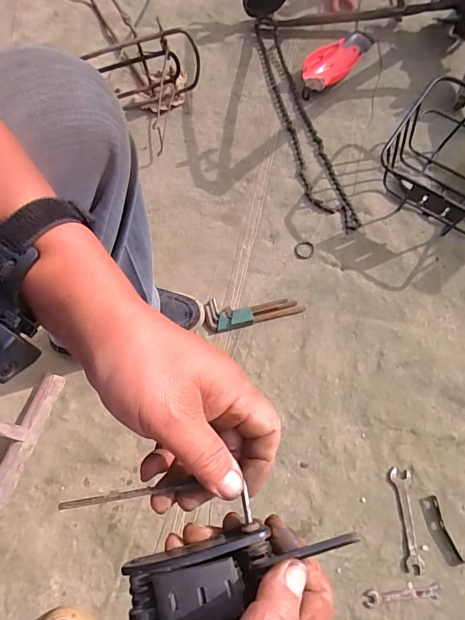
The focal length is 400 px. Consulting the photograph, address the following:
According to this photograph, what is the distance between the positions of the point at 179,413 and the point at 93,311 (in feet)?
0.237

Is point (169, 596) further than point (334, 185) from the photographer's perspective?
No

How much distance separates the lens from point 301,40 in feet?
2.836

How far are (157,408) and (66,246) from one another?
0.106 metres

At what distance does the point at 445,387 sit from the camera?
0.680m

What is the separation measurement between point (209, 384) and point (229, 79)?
2.749ft

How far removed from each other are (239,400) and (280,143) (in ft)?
2.322

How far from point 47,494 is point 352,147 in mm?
843

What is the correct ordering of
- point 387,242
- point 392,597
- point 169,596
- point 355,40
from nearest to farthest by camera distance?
point 169,596
point 392,597
point 387,242
point 355,40

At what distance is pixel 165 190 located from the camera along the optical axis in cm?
80.5

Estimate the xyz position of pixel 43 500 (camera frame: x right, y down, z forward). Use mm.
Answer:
(-310, 313, 638)

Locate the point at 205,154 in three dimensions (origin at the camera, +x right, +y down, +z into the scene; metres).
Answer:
(-0.057, -0.322, 0.831)

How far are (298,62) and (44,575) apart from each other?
1.045 meters

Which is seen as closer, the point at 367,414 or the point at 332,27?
the point at 367,414

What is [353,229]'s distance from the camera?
75.8cm

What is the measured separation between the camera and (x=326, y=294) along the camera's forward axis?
73.1 cm

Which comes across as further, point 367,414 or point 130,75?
point 130,75

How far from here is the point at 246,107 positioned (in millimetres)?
848

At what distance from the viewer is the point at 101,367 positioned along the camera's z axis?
0.691ft

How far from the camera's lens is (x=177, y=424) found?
203 mm

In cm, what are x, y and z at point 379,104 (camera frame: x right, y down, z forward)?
(29.9, -41.7, 82.0)

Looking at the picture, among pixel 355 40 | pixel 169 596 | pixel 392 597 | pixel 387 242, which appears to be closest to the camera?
pixel 169 596

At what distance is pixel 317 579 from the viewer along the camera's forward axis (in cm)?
20.8
